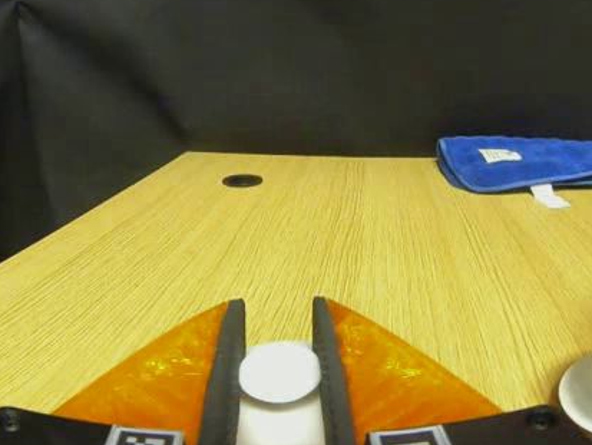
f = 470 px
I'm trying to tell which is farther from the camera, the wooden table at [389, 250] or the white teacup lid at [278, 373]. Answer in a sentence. The wooden table sits farther back.
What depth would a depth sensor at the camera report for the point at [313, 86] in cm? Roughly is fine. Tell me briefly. Looks like 65 centimeters.
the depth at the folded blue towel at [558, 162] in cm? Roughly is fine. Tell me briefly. 55 centimeters from the camera.
